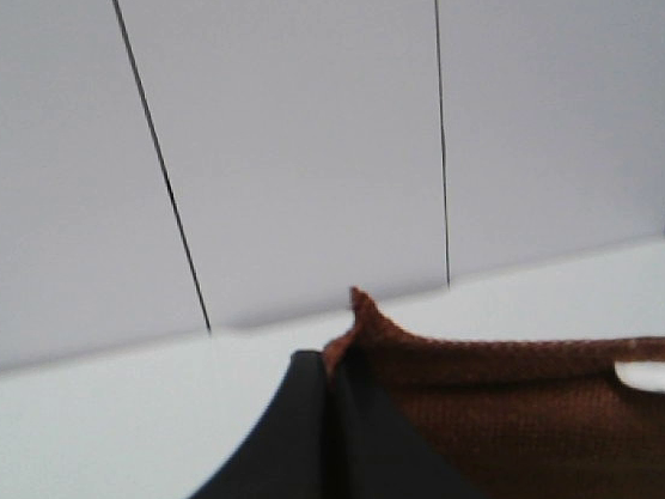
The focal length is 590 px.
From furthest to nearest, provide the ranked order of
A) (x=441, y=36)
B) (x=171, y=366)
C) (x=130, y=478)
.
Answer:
(x=171, y=366) > (x=441, y=36) > (x=130, y=478)

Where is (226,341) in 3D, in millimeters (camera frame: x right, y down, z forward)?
(-145, 126, 811)

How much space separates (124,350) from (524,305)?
1.755 feet

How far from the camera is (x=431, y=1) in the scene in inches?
25.98

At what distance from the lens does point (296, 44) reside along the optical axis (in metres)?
0.649

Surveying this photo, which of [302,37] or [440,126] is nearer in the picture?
[302,37]

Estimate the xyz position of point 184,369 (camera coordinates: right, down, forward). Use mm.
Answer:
(-190, 154, 763)

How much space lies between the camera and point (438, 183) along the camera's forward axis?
766mm

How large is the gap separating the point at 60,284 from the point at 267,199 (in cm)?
27.2

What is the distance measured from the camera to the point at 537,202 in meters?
0.816

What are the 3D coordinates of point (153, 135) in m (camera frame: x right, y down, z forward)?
(-0.201, -0.128, 0.660)

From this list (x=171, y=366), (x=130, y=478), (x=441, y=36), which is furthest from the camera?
(x=171, y=366)

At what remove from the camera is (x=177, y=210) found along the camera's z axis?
70.8cm

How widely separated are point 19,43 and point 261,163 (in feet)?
0.907

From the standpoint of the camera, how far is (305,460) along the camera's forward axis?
79 mm

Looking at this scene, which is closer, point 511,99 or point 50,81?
point 50,81

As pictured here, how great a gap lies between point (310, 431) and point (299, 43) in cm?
61.8

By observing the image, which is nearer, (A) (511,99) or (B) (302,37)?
(B) (302,37)

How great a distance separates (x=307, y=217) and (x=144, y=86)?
0.247 meters

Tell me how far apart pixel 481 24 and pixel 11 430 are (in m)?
0.720

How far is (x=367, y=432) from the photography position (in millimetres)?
86

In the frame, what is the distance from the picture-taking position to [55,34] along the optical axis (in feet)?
1.965

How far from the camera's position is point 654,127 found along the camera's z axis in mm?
800
